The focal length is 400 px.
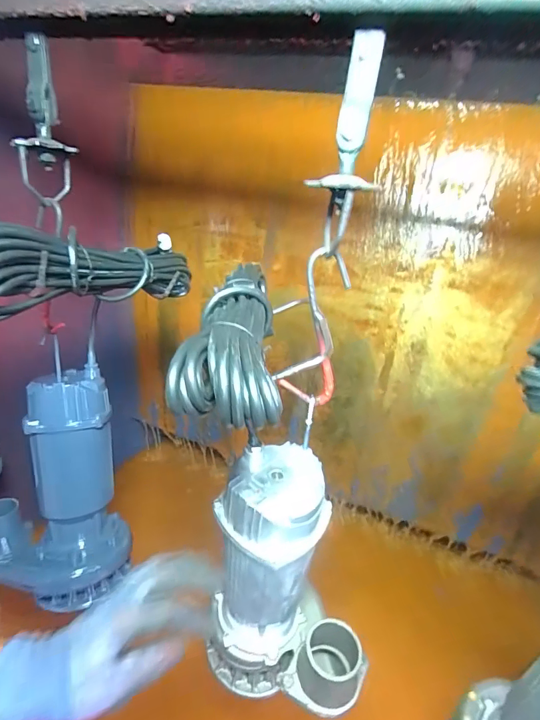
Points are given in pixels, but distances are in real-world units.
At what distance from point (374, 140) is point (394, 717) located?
4.645 feet

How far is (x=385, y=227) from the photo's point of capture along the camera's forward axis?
1106 millimetres

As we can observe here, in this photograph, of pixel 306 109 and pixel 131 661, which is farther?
pixel 306 109

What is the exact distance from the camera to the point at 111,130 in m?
1.250

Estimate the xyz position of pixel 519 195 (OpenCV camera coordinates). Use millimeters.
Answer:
(612, -403, 979)

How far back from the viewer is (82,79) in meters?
1.045

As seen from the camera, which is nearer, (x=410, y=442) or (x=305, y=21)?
(x=305, y=21)

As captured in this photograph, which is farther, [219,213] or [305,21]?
[219,213]

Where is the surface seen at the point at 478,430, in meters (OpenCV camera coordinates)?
(0.623, 0.210, 1.191)

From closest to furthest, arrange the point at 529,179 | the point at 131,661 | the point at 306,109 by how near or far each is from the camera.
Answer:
1. the point at 131,661
2. the point at 529,179
3. the point at 306,109

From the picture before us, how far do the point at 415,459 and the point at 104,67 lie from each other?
1391mm

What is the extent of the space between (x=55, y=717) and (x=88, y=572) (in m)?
0.369

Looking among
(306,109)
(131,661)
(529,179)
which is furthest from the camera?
(306,109)

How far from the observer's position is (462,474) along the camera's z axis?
4.086 feet

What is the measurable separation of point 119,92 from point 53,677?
4.309ft

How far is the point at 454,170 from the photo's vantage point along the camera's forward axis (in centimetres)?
102.8

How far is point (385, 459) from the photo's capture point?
4.330 feet

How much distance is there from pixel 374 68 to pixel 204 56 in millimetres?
1133

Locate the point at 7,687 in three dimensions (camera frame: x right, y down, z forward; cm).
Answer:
(-20.5, 25.6, 31.1)

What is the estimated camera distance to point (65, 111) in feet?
3.851

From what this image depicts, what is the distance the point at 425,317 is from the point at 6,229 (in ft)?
3.301

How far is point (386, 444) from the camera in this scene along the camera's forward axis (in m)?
1.303

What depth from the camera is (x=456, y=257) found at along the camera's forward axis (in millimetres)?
1058
